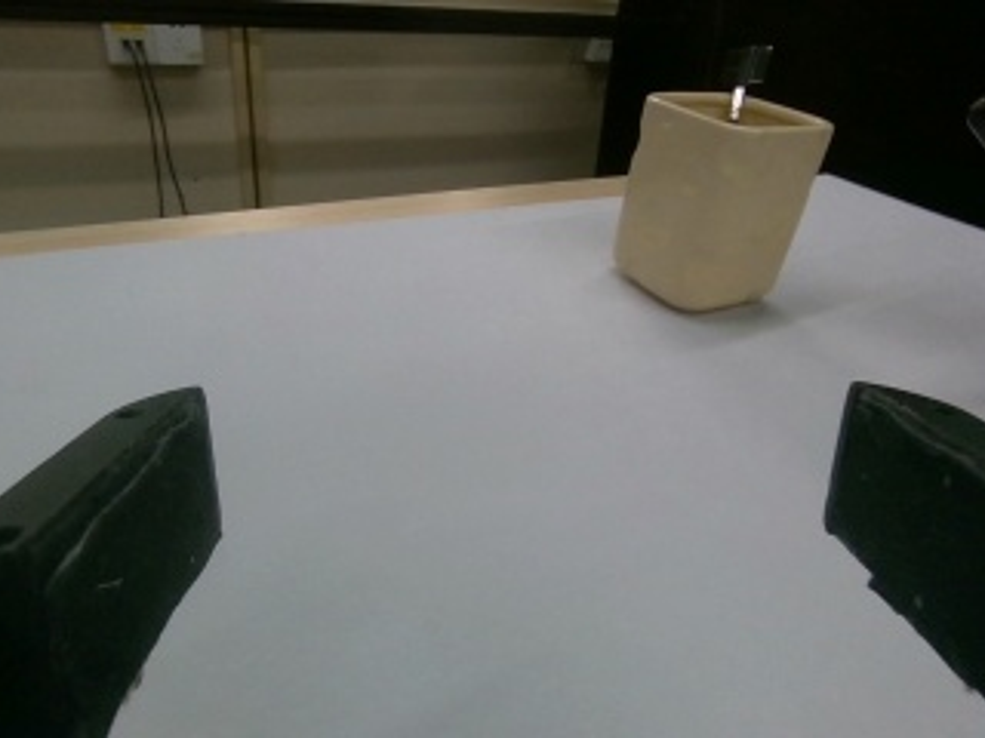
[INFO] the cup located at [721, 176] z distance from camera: 13.6 inches.
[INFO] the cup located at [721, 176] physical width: 3.8 inches.
